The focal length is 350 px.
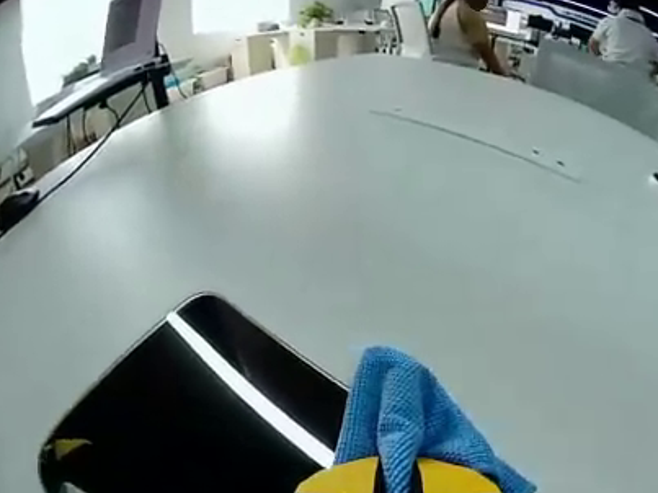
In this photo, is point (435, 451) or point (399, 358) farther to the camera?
point (399, 358)

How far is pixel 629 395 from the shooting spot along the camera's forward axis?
11.6cm

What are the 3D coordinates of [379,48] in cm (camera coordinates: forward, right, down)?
(375.8, 53.0, -252.4)

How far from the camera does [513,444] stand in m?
0.112

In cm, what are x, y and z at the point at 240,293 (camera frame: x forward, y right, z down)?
(19.6, -5.2, 2.6)

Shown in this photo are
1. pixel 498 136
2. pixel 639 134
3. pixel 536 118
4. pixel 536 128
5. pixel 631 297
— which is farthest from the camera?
pixel 639 134

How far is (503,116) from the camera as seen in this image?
465 millimetres

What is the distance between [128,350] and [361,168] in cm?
23.9

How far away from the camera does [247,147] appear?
1.230 ft

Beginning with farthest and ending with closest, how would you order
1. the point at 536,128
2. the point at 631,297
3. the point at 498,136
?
the point at 536,128
the point at 498,136
the point at 631,297

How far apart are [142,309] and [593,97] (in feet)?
3.598

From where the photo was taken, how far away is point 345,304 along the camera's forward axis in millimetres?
183

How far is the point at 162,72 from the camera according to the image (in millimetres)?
741

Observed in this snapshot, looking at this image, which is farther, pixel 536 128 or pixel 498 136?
pixel 536 128

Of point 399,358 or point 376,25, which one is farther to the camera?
point 376,25

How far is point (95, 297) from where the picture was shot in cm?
20.6

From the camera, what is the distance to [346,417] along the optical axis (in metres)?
0.115

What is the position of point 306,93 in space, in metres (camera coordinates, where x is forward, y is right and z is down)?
(0.563, -0.047, -0.271)

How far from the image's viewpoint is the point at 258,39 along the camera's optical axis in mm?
3967

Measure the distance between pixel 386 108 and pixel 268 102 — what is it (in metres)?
0.202

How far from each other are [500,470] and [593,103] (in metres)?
1.040

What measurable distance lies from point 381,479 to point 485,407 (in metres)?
0.071

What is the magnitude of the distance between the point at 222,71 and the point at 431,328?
16.721ft
